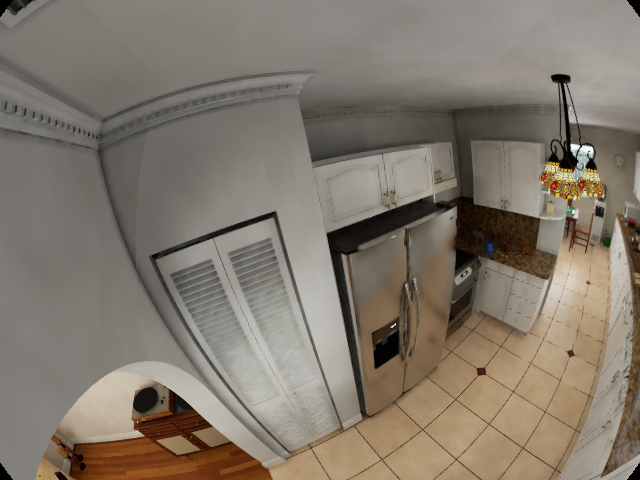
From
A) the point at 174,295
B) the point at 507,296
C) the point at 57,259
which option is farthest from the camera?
the point at 507,296

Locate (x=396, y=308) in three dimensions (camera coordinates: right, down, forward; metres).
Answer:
(0.467, 0.418, 1.341)

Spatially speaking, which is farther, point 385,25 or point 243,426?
point 243,426

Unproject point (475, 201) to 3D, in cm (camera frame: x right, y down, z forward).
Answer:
(190.8, -47.2, 242.2)

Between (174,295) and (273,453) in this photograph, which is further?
(273,453)

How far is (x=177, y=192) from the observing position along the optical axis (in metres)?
0.750

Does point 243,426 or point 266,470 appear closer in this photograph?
point 243,426

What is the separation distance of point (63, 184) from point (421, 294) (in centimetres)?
181.3

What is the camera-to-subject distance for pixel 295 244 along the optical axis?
1.025 m

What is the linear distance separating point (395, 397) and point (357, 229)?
1631 millimetres

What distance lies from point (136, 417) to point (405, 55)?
9.393ft

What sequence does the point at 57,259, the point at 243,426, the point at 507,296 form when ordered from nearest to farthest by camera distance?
the point at 57,259 → the point at 243,426 → the point at 507,296

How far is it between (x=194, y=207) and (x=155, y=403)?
5.715ft

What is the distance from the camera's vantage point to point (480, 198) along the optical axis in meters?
2.343

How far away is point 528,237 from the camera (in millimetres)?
2077

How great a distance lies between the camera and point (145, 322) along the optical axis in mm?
650

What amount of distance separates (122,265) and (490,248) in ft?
10.098

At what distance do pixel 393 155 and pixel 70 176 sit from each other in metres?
1.548

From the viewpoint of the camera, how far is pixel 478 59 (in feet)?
2.100

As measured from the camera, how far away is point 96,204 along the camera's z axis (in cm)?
51.6

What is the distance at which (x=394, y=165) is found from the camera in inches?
53.87

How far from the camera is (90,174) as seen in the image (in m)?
0.490

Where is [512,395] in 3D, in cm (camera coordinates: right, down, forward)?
(189.6, 153.2, 138.8)
